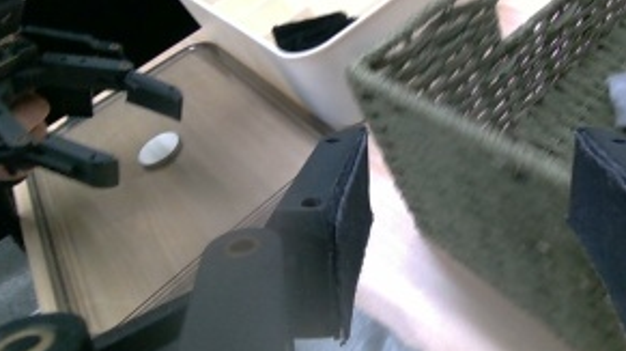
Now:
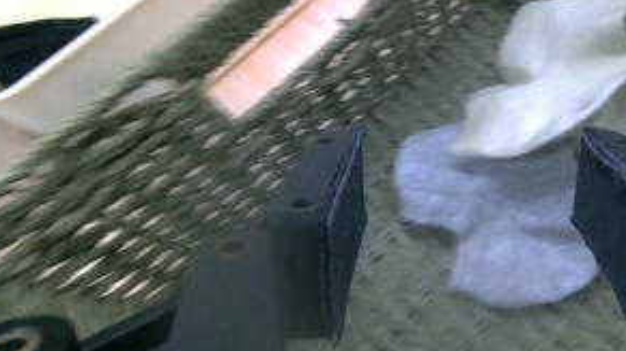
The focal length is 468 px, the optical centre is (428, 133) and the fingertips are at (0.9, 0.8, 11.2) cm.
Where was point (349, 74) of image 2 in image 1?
[560, 31]
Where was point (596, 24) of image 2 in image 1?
out of view
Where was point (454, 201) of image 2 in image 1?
out of view
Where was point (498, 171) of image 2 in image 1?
out of view
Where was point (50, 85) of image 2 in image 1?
[340, 48]
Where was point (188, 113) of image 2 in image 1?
[486, 19]
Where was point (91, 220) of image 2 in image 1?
[422, 87]
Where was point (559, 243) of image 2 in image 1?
out of view
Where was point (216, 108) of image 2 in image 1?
[497, 24]
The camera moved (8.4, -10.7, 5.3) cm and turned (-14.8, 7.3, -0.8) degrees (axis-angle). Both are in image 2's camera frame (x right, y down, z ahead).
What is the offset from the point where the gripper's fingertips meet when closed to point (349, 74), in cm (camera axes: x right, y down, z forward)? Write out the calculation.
In image 1: (560, 31)
Lens distortion: small
Corrected for the turn = (560, 31) rotated by (14.8, -7.3, 0.8) degrees = (509, -100)
Parallax in y = -100 − 74 = -174 px
Pixels from centre = -100 − 133 = -233 px
Depth = (focal length × move down − pixels from centre × move ahead) ÷ parallax = (468 × (-10.7) − (-233) × 5.3) ÷ (-174) = (-5007.6 − (-1234.9)) ÷ (-174) = -3772.7 ÷ (-174) = 21.7 cm
Right of the camera = (x − centre x) × depth ÷ focal length = (349 − 428) × 21.7 ÷ 468 = -3.7 cm
Down from the camera = (y − centre y) × depth ÷ focal length = (74 − 133) × 21.7 ÷ 468 = -2.7 cm
From the fingertips = (right, down, depth) − fingertips = (-3.7, -2.7, 21.7) − (0.9, 0.8, 11.2) = (-4.6, -3.5, 10.5) cm
If I closed now, would that point be between the fingertips? no
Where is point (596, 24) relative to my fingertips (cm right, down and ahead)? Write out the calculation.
In image 1: out of view, so can't triangulate
Depth ≈ 19.8 cm
Right of the camera = (x − centre x) × depth ÷ focal length = (596 − 428) × 19.8 ÷ 468 = 7.1 cm
Down from the camera = (y − centre y) × depth ÷ focal length = (24 − 133) × 19.8 ÷ 468 = -4.6 cm
From the fingertips = (right, down, depth) − fingertips = (7.1, -4.6, 19.8) − (0.9, 0.8, 11.2) = (6.2, -5.4, 8.6) cm
If I closed now, would that point be between the fingertips? no
